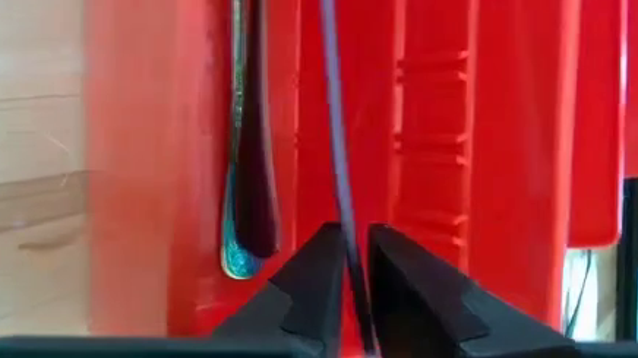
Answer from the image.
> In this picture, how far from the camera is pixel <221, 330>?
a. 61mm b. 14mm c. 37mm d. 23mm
a. 61mm
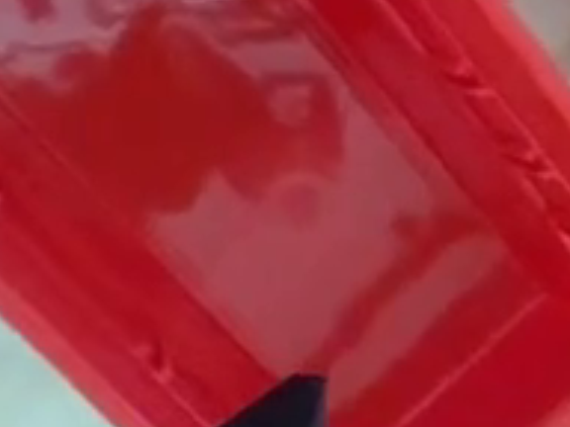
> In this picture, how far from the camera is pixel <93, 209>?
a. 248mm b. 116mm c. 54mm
a. 248mm
